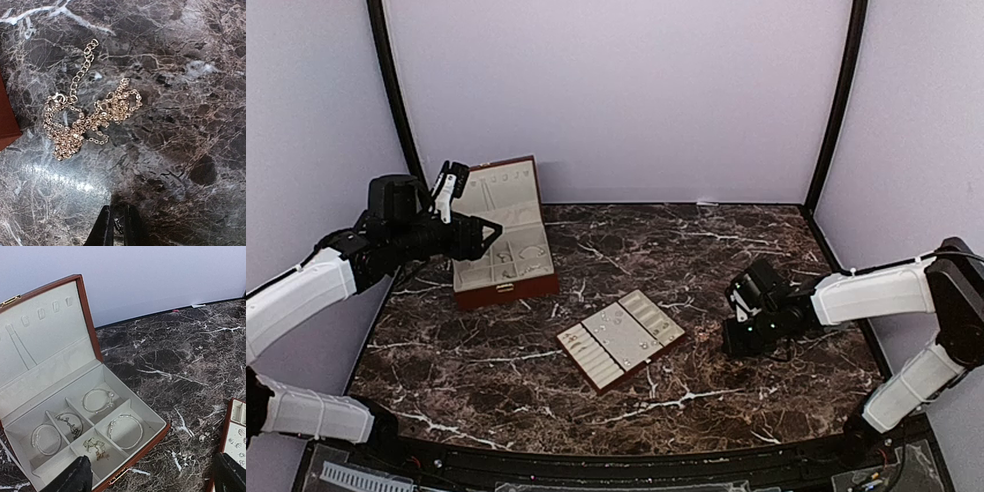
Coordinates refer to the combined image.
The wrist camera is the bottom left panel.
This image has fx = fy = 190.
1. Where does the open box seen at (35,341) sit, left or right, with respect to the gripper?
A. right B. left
B.
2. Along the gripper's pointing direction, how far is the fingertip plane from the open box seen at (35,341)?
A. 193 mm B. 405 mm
A.
